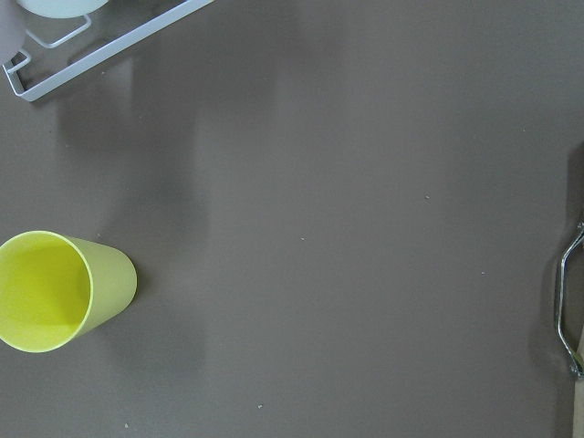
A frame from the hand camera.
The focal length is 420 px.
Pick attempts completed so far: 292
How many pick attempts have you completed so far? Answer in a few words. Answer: 292 pick attempts
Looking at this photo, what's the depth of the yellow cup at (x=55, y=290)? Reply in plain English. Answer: Its depth is about 29.8 cm.
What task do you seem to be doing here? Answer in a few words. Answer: Unclear, perhaps tidying dishes
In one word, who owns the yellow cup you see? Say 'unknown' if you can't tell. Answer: Unknown
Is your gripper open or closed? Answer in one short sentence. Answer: I can't tell, because my gripper's fingers aren't clearly in view.
